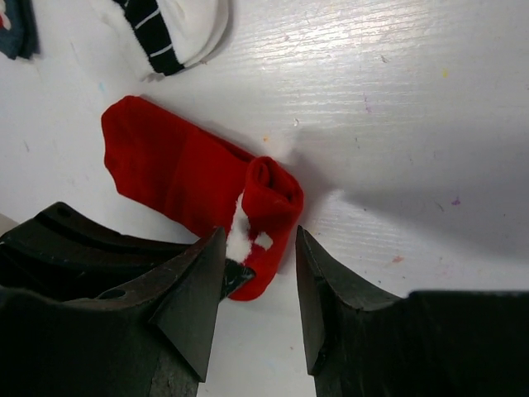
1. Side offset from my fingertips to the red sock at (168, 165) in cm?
Left by 6.5 centimeters
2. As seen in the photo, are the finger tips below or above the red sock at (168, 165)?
Below
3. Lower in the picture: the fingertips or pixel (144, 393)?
Pixel (144, 393)
